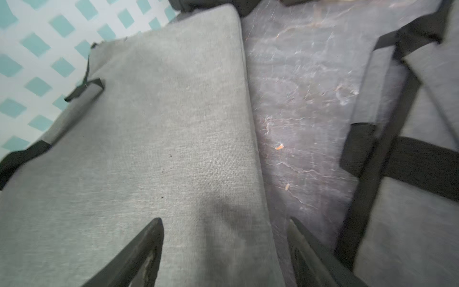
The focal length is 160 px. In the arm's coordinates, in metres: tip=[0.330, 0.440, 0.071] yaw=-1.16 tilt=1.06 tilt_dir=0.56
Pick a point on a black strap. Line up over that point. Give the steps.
Black strap: at (39, 146)
Spot straight below the gripper: (235, 236)
Offset right in the picture: about -0.260 m
Offset up in the picture: about 0.097 m
Picture right, in the arm's axes = (cos(yaw), sin(yaw)) = (cos(-1.16), sin(-1.16)) = (0.399, -0.917)
Picture up, in the arm's axes = (-sin(yaw), cos(yaw)) = (0.917, 0.399)
Move = offset right * picture right + offset up * picture up = -0.260 * (0.399, -0.917) + 0.097 * (0.917, 0.399) = (-0.015, 0.277) m
New position = tip + move = (0.330, 0.440) + (-0.015, 0.277) = (0.315, 0.717) m
Distance to move = sqrt((-0.015)^2 + 0.277^2) = 0.277 m
Lined up before moving (within 0.02 m)? 0.277 >= 0.02, so no
